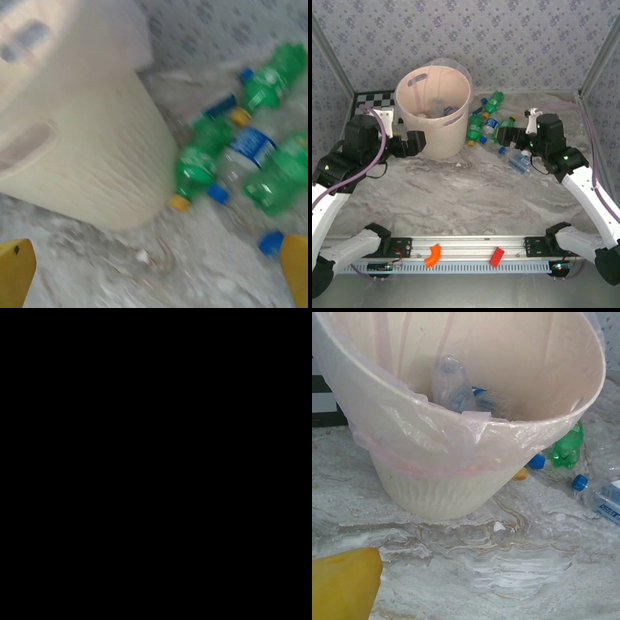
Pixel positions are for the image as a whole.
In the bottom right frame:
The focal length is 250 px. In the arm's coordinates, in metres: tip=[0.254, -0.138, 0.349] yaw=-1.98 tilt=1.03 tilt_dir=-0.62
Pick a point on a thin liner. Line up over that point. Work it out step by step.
Thin liner: at (422, 434)
Where the gripper would land: (430, 602)
Error right in the image ≈ -0.041 m
Error up in the image ≈ 0.085 m
Image right, in the arm's axes = (cos(yaw), sin(yaw)) = (cos(-1.98), sin(-1.98)) = (-0.398, -0.917)
Image up, in the arm's axes = (-sin(yaw), cos(yaw)) = (0.917, -0.398)
Move = error right × image right + error up × image up = -0.041 × (-0.398, -0.917) + 0.085 × (0.917, -0.398) = (0.094, 0.004) m
Target = tip + move = (0.254, -0.138) + (0.094, 0.004) = (0.348, -0.134) m
Distance to move = √(0.094² + 0.004²) = 0.094 m
Lined up before the move (within 0.02 m)? 0.094 ≥ 0.02, so no
